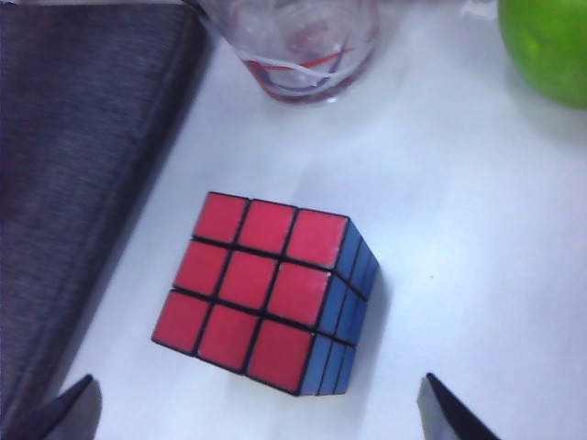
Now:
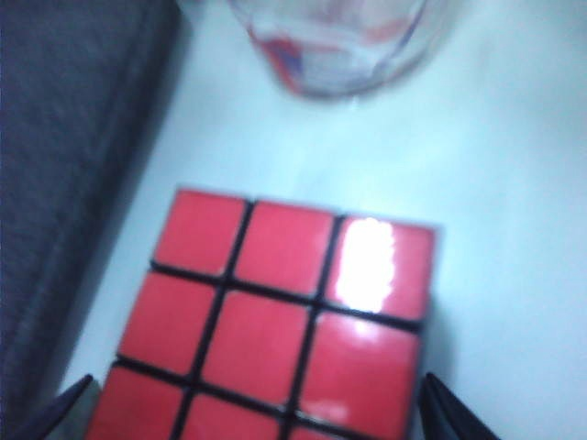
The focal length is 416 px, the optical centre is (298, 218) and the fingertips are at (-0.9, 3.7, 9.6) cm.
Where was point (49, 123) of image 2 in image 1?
[110, 110]
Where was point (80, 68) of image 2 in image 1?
[133, 72]
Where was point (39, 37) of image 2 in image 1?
[107, 49]
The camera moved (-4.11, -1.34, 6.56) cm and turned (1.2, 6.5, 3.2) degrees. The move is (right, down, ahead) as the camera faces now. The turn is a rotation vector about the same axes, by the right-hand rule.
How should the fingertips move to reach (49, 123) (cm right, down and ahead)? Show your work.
Same point in image 1: (110, 110)
Lens distortion: small
Without the rotation = (110, 110) rotated by (-1.2, -6.5, -3.2) degrees = (45, 126)
Disparity in x = 45 - 49 = -4 px, too small to triangulate
Estimated depth: about 16.5 cm
Right of the camera = (x - centre x) * depth / focal length = (49 - 298) * 16.5 / 416 = -9.9 cm
Down from the camera = (y - centre y) * depth / focal length = (123 - 218) * 16.5 / 416 = -3.8 cm
From the fingertips = (right, down, depth) - fingertips = (-9.9, -3.8, 16.5) - (-0.9, 3.7, 9.6) = (-9.0, -7.5, 6.9) cm
Would the fingertips close on that exact spot? no
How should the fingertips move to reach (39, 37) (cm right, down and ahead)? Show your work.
Same point in image 1: (107, 49)
Lens distortion: small
Without the rotation = (107, 49) rotated by (-1.2, -6.5, -3.2) degrees = (39, 62)
Disparity in y = 62 - 37 = 25 px
Pixels from centre = 62 - 218 = -156 px
Depth = (focal length * move down - pixels from centre * move ahead) / disparity = (416 * (-1.34) - (-156) * 6.56) / 25 = (-557.44 - (-1023.36)) / 25 = 465.92 / 25 = 18.6 cm
Right of the camera = (x - centre x) * depth / focal length = (39 - 298) * 18.6 / 416 = -11.6 cm
Down from the camera = (y - centre y) * depth / focal length = (37 - 218) * 18.6 / 416 = -8.1 cm
From the fingertips = (right, down, depth) - fingertips = (-11.6, -8.1, 18.6) - (-0.9, 3.7, 9.6) = (-10.7, -11.8, 9.0) cm
Would the fingertips close on that exact spot? no
